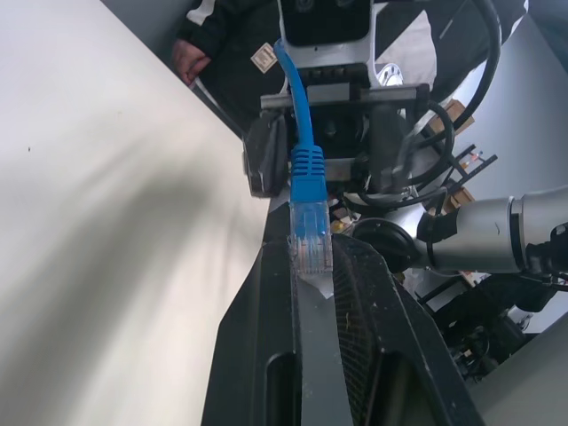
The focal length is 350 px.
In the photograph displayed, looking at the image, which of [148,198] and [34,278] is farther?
[148,198]

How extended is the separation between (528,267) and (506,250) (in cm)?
2.1

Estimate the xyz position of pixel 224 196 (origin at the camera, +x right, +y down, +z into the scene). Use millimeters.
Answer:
(-70, -21, 418)

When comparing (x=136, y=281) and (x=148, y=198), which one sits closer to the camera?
(x=136, y=281)

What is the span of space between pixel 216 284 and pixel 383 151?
7.88 inches

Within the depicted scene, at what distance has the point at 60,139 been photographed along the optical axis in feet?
0.857

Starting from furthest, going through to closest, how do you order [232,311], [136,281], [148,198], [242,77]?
[242,77]
[148,198]
[136,281]
[232,311]

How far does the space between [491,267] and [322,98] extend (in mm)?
228

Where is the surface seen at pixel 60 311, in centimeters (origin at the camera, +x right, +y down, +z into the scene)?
(-11.6, 5.0, 18.0)

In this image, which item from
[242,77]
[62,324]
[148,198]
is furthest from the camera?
[242,77]

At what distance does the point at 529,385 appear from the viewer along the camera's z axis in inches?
10.98

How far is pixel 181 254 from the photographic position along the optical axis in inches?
11.30

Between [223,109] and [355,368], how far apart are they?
0.875 meters

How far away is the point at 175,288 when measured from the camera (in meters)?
0.256

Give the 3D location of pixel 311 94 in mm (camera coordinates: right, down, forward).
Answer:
(14, -62, 180)

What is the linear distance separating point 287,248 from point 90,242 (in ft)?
0.605

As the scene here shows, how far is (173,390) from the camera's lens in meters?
0.202

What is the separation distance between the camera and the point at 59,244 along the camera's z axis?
0.668ft

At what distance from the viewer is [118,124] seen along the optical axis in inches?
13.21

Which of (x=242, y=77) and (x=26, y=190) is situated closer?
(x=26, y=190)

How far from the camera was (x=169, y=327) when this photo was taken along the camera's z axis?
0.229 metres

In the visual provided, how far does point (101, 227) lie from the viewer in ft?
0.780

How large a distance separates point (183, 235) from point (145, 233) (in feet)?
0.135
